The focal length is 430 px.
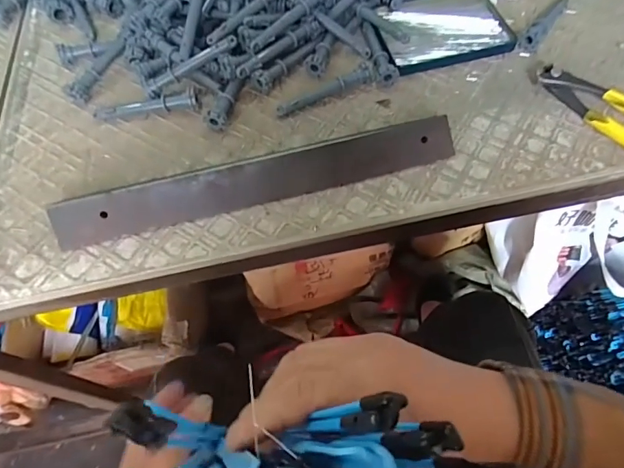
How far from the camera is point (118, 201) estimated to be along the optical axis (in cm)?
34.1

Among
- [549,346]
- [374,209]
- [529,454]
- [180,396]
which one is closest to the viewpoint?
[529,454]

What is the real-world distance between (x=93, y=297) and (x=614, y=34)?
548 mm

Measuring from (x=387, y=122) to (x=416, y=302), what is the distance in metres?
0.65

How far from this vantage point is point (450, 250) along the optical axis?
0.93 m

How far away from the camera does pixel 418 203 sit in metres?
0.34

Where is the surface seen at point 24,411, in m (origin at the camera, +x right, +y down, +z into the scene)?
(-0.583, 0.362, 0.961)

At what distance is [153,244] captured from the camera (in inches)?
13.62

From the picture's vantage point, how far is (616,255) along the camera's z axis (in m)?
0.73

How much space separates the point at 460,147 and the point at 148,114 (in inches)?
11.11

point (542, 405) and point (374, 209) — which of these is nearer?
point (542, 405)

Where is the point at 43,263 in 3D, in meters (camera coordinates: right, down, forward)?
(-0.199, 0.021, 0.346)

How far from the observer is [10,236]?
359 mm

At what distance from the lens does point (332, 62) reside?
42.9cm

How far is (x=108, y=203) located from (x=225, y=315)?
764 millimetres

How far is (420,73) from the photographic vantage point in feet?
1.34

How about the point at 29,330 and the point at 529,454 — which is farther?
the point at 29,330

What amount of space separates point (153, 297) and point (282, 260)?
640 millimetres

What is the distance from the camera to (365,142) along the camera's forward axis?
0.35 meters

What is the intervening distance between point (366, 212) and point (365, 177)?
1.33 inches

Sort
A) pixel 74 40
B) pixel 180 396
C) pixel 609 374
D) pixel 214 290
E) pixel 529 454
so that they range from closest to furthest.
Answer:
pixel 529 454 < pixel 180 396 < pixel 74 40 < pixel 609 374 < pixel 214 290

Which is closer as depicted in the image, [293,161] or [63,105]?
[293,161]

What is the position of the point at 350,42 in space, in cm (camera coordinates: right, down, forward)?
(3.9, -18.9, 42.1)
